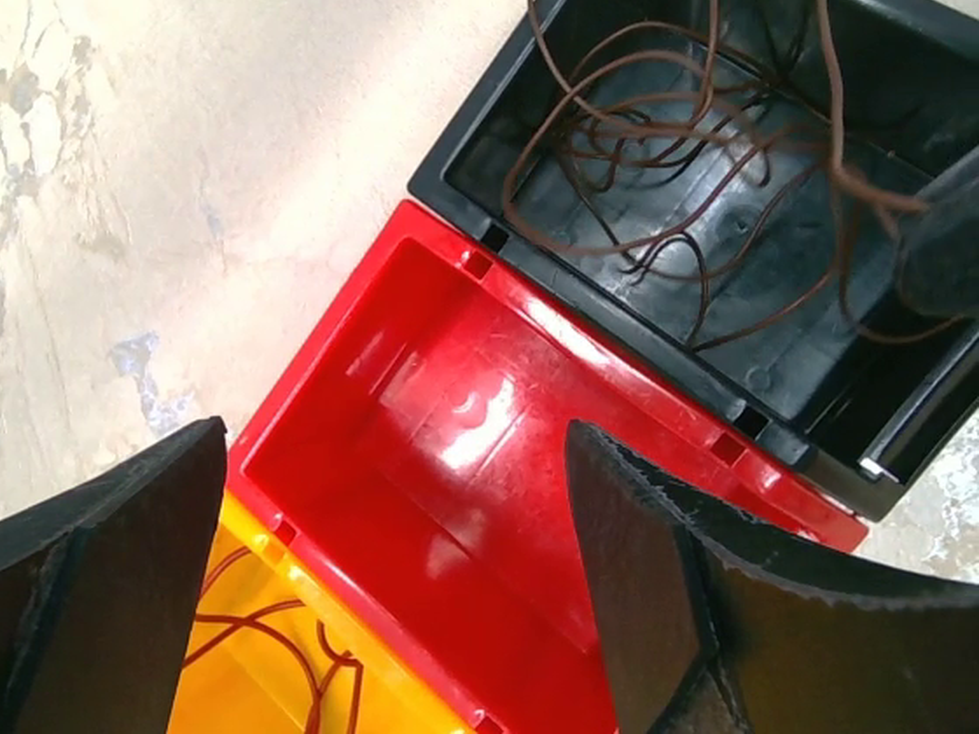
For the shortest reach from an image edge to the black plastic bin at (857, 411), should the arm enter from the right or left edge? right
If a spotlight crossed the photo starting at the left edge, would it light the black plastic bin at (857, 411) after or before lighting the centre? after
